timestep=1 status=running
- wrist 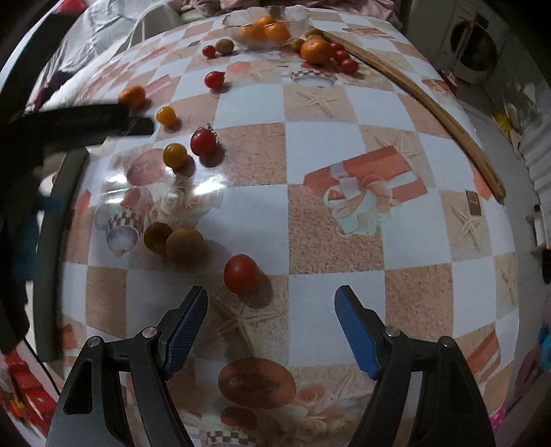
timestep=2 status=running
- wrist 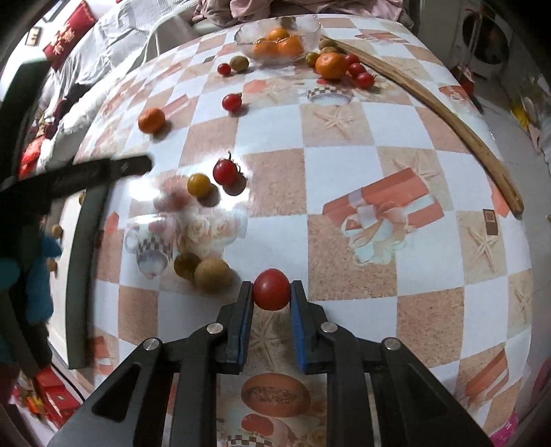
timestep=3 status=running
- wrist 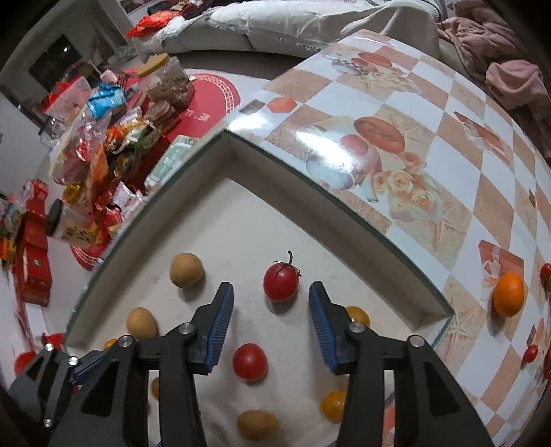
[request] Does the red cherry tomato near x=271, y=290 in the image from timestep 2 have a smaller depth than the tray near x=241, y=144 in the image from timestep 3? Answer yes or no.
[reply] Yes.
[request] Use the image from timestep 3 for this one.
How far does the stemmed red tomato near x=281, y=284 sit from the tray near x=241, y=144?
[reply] 10 centimeters.
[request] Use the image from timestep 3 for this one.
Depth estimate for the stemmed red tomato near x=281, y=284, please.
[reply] 12 centimeters.
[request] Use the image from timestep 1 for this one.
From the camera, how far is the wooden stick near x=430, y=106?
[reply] 15 centimeters.
